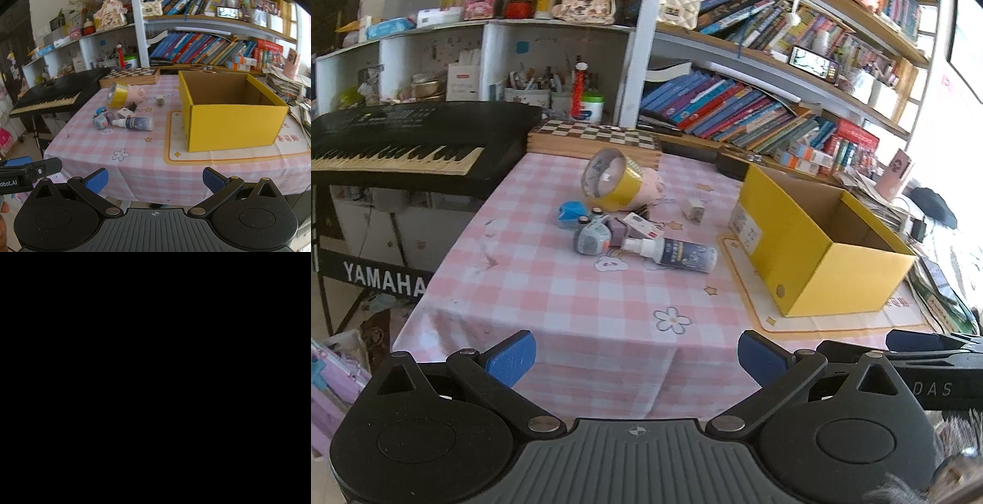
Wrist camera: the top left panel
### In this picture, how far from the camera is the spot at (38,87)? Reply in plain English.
The depth is 825 mm.

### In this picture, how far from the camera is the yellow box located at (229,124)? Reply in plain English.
The depth is 250 mm.

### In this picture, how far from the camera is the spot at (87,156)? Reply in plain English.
The depth is 323 mm.

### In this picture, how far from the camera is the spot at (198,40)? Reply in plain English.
The depth is 637 mm.

